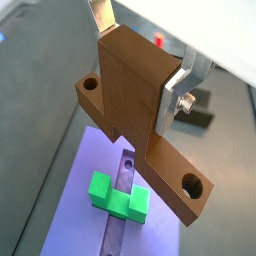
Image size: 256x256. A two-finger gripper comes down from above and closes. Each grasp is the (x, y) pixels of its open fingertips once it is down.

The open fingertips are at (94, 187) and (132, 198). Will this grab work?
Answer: No

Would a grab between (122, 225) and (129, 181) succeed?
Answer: Yes

